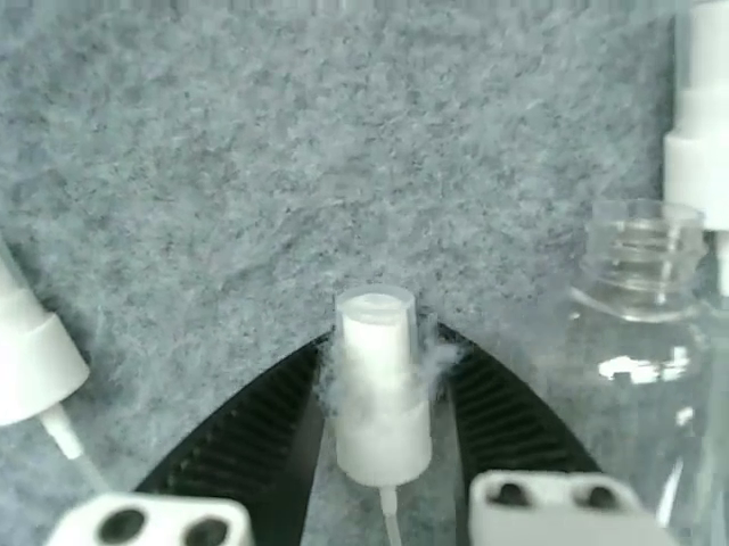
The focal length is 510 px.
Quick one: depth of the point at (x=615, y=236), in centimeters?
11 cm

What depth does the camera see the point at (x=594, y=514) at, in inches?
3 in

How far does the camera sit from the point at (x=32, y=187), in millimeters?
126 mm

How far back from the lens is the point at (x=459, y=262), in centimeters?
13 cm

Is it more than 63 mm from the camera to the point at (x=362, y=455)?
yes

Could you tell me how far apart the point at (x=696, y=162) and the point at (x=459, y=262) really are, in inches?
2 in

